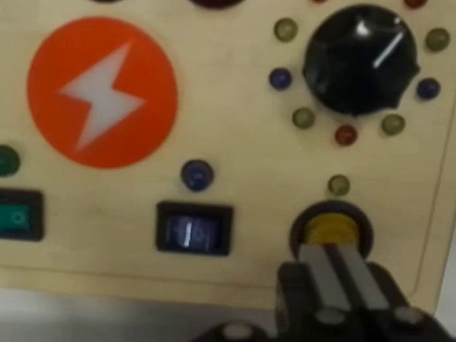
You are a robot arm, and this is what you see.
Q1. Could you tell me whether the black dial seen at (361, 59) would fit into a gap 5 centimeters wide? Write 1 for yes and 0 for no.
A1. 1

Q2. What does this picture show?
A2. A gripper is over a yellow round button on a light wooden panel that also has rocker switches, small coloured lights, a black dial and a lightning bolt symbol.

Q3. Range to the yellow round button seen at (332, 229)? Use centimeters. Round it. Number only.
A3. 17

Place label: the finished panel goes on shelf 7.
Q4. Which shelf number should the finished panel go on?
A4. Shelf 7

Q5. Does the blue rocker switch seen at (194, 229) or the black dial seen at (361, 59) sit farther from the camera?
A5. blue rocker switch

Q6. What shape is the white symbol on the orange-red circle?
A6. A lightning bolt

